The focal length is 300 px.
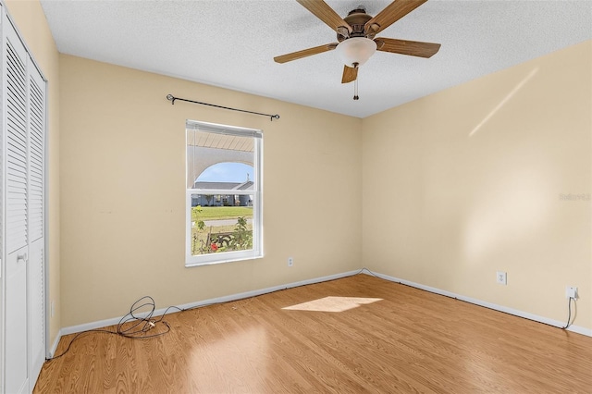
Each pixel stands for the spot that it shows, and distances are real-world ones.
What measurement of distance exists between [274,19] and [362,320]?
2.77 meters

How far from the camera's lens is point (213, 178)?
352cm

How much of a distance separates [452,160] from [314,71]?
1965 millimetres

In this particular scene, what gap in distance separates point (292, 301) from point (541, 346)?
230 centimetres

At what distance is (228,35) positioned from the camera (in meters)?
2.42

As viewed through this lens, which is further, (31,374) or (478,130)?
(478,130)

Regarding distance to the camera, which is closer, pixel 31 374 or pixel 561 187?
pixel 31 374

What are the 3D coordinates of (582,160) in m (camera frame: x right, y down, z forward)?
(2.49, -0.32, 2.57)

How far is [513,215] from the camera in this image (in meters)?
3.01

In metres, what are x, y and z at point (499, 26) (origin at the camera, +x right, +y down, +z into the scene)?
(1.59, -1.33, 2.30)

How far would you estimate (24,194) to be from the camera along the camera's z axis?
1.71 m

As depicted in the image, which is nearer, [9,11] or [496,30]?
[9,11]

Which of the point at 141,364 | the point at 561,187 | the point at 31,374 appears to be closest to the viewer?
the point at 31,374

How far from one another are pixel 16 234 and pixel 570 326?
417 centimetres

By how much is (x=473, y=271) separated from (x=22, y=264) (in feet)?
13.0

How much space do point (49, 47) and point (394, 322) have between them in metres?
3.77

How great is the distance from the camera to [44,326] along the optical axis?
7.04 ft

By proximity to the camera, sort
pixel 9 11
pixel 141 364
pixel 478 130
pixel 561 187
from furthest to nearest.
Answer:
pixel 478 130 > pixel 561 187 > pixel 141 364 > pixel 9 11

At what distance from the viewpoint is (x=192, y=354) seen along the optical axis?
229 cm

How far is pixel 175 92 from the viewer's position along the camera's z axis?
3201 mm

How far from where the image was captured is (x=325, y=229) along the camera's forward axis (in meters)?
4.40

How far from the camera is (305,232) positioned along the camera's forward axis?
13.8ft

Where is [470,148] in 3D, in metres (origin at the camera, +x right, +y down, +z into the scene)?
(2.00, -0.56, 3.40)
